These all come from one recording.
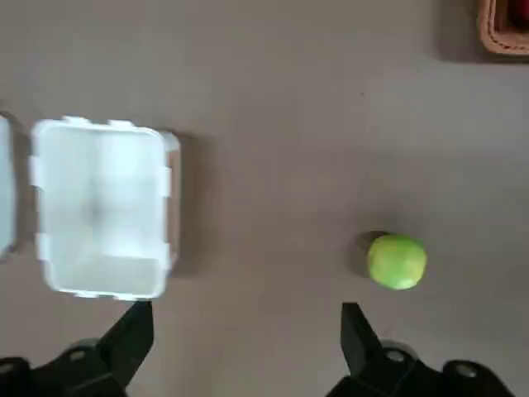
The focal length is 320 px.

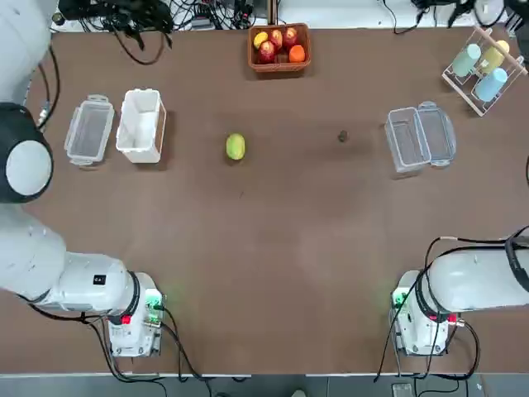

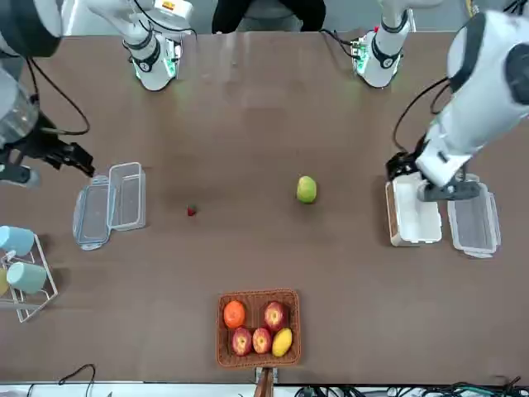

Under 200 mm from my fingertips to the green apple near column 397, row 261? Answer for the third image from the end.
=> No.
